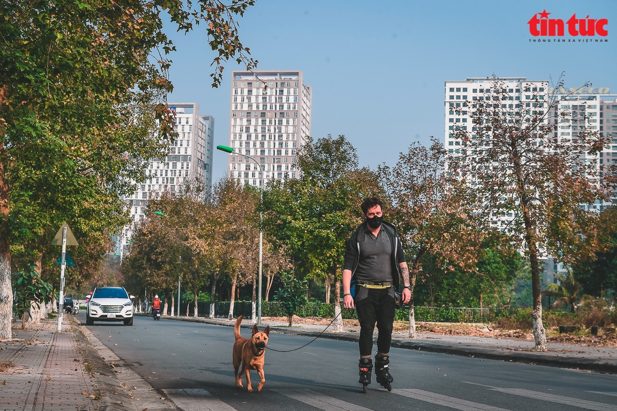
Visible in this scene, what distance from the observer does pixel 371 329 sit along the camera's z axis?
789 cm

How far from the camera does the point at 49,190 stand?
54.5 ft

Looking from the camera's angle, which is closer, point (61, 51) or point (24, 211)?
point (61, 51)

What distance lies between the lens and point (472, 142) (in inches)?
764

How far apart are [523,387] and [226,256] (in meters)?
41.5

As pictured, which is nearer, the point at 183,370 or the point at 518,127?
the point at 183,370

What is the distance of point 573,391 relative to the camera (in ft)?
29.1

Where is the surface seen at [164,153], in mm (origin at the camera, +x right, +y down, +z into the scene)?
(-6752, -2416, 30812)

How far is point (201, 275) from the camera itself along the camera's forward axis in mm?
61469

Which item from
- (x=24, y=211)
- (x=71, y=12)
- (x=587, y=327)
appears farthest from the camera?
(x=587, y=327)

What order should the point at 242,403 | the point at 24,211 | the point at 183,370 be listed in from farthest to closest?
1. the point at 24,211
2. the point at 183,370
3. the point at 242,403

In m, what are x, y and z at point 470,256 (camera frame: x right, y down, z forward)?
(4.73, 1.48, 19.23)

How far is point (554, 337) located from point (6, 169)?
20.2 meters

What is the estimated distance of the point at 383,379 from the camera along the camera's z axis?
26.1 ft

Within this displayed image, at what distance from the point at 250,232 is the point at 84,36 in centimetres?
3980

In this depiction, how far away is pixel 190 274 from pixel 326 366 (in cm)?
5067

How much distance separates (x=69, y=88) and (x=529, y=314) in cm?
3012

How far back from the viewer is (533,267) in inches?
757

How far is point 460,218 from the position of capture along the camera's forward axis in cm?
2062

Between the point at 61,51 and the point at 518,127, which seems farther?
the point at 518,127

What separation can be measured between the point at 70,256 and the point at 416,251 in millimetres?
16388

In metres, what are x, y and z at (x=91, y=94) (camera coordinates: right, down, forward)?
(-4.59, -2.36, 13.97)

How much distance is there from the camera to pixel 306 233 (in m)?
31.2
